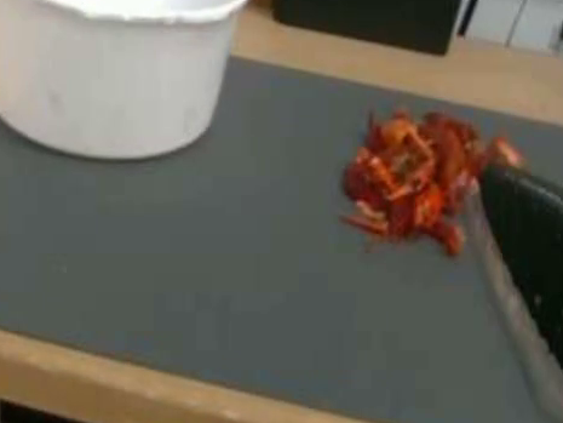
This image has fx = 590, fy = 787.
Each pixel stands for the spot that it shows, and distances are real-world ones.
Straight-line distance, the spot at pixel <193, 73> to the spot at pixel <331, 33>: 39.4 cm.
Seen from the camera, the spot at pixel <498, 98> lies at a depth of 69.4 cm.
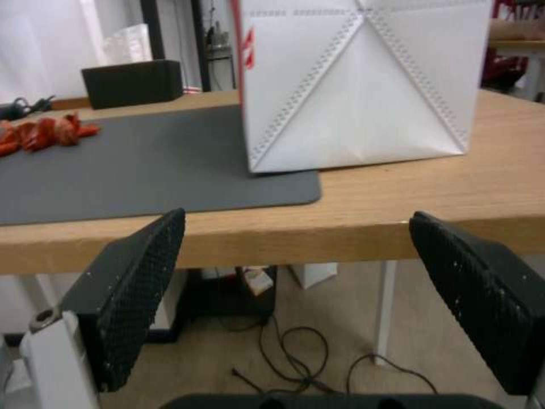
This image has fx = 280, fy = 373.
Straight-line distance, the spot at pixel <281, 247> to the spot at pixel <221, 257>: 4.2 cm.
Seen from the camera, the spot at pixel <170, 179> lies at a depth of 27.2 cm.
